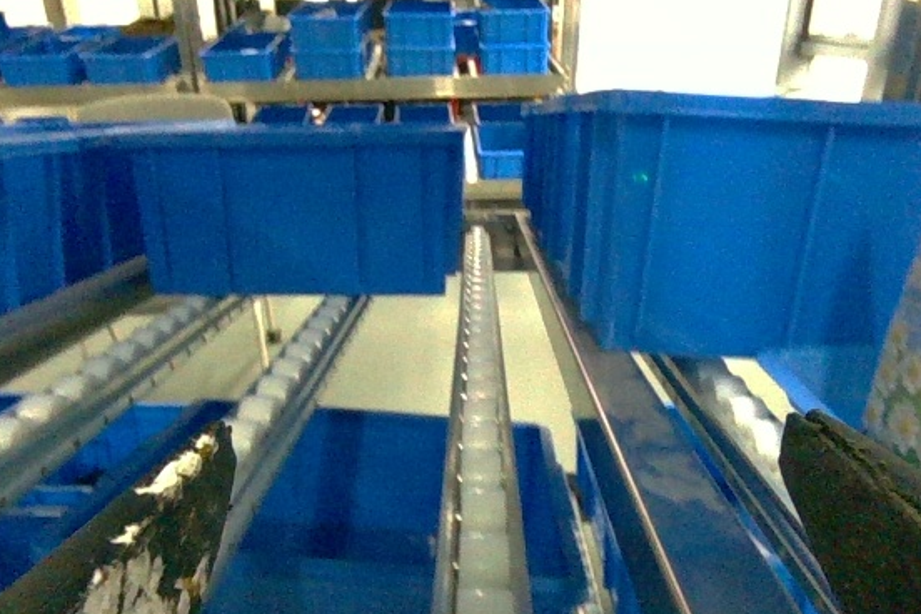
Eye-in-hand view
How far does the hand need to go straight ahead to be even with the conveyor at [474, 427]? Looking down the gripper's axis, the fingertips are behind the conveyor at [474, 427] by 23.7cm.
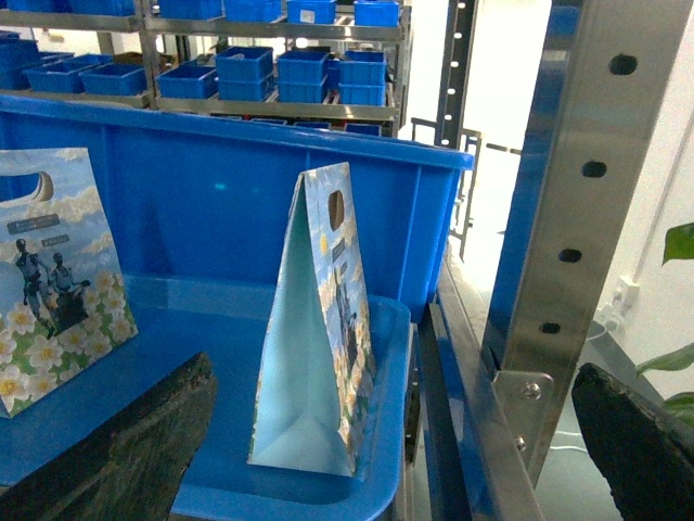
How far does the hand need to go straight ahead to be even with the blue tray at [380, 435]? Looking down the gripper's axis, the fingertips are behind the blue tray at [380, 435] by 7.0cm.
